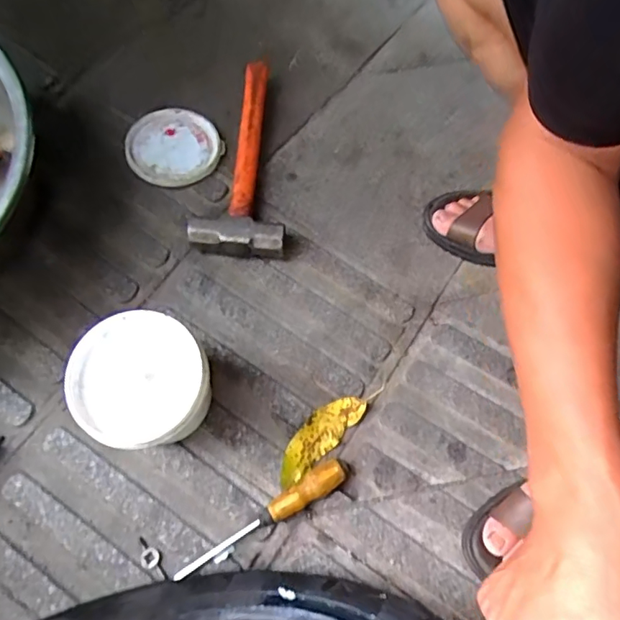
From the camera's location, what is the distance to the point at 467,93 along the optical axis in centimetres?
82.8

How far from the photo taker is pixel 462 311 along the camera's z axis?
2.129 ft

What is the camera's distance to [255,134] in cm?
70.7

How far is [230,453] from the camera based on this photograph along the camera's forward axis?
1.896 ft

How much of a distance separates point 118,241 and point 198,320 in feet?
0.491

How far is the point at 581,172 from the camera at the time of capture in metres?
0.309

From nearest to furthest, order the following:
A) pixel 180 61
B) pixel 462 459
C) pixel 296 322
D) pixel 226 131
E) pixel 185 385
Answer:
pixel 185 385, pixel 462 459, pixel 296 322, pixel 226 131, pixel 180 61

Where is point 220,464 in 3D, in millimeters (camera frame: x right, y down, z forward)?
(-100, 172, 574)

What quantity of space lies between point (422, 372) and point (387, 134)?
1.198ft

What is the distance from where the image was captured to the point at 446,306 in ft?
2.137

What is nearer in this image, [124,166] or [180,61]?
[124,166]

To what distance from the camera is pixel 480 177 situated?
0.728 metres

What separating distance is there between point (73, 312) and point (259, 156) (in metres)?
0.324

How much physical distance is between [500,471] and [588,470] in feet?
0.967

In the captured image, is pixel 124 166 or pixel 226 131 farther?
pixel 226 131

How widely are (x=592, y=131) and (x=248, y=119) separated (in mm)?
509

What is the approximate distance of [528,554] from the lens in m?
0.297

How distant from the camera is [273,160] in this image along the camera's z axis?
0.731 m

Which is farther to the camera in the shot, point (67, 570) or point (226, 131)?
point (226, 131)

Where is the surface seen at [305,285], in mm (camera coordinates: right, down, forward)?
(-6, -30, 649)

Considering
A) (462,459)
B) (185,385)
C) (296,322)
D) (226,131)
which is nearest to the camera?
(185,385)

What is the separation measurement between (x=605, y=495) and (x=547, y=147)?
0.669ft

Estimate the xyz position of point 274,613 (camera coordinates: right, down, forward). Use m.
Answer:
(-0.030, 0.259, 0.439)
